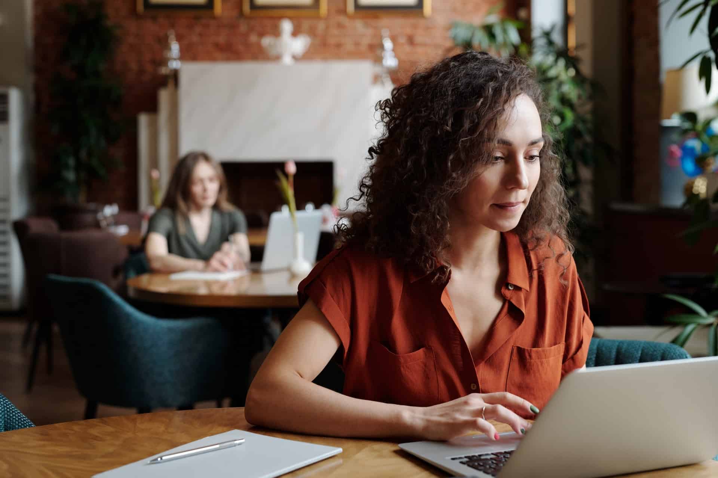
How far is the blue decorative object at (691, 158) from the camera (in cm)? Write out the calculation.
Edge pixels: (694, 137), (694, 177)
True size ≈ 21.6 cm
Size in pixels = 177 - 137 = 40 px
Focal length ≈ 780 px
Distance = focal length * true size / size in pixels = 780 * 21.6 / 40 = 421.2 cm
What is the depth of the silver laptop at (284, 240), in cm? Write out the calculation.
Edge pixels: (265, 239), (319, 239)
True size ≈ 24.3 cm
Size in pixels = 319 - 265 = 54 px
Distance = focal length * true size / size in pixels = 780 * 24.3 / 54 = 351.0 cm
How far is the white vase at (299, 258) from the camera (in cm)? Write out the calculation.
Edge pixels: (301, 232), (295, 277)
True size ≈ 19.9 cm
Size in pixels = sqrt((301 - 295)^2 + (277 - 232)^2) = 45 px
Distance = focal length * true size / size in pixels = 780 * 19.9 / 45 = 344.9 cm
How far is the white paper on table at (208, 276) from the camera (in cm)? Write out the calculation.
Edge pixels: (169, 276), (244, 275)
True size ≈ 32.7 cm
Size in pixels = sqrt((244 - 169)^2 + (276 - 275)^2) = 75 px
Distance = focal length * true size / size in pixels = 780 * 32.7 / 75 = 340.1 cm
